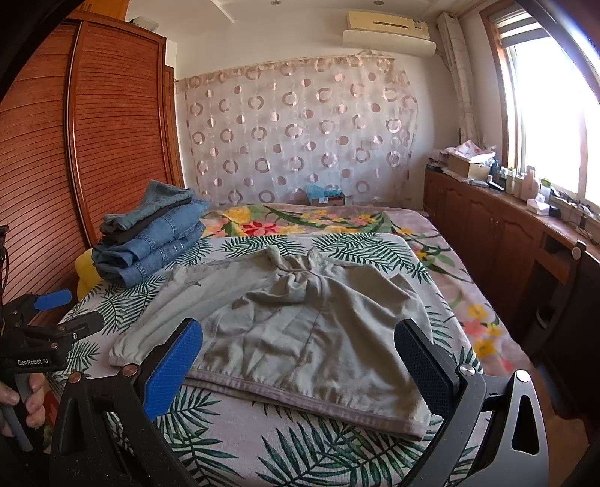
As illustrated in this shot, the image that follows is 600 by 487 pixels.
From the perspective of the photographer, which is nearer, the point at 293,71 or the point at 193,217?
the point at 193,217

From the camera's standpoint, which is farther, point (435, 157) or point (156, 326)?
point (435, 157)

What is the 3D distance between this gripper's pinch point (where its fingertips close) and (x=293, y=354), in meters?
0.047

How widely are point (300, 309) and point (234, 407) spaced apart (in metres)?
0.106

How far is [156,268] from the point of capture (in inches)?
13.03

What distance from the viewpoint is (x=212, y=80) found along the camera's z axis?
5.136ft

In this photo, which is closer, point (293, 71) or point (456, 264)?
point (456, 264)

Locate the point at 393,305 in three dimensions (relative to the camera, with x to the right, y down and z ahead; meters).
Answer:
(0.091, 0.043, 0.201)

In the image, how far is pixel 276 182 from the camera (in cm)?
195.2

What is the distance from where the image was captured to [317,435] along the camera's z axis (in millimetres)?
106

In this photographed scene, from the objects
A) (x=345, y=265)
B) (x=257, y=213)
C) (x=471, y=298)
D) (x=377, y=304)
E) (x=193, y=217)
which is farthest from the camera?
(x=257, y=213)

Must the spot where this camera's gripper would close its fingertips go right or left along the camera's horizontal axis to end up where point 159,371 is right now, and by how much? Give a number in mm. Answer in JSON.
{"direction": "left", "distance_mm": 47}

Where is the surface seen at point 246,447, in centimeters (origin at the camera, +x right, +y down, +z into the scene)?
(-2.7, 10.4, 9.8)

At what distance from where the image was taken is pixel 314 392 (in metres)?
0.129

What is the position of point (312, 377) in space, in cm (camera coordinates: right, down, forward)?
(1.1, 7.7, 14.1)

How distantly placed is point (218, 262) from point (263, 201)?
1.793 meters

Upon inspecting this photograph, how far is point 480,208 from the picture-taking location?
110.5 centimetres

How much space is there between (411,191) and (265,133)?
1.344 meters

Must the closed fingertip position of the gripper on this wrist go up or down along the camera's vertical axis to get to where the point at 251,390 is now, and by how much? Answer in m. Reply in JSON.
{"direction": "down", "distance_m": 0.047}

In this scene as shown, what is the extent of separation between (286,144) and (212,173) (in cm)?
71.5

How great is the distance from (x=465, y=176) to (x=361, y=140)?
2.917 ft

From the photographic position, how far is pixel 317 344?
0.169m

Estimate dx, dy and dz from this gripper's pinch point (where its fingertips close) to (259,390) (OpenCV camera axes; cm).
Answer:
(-2.3, 4.6, 0.2)

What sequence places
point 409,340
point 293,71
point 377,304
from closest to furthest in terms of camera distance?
point 409,340 < point 377,304 < point 293,71

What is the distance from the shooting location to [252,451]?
3.75 inches

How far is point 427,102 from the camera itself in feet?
4.840

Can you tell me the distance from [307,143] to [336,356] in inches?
76.36
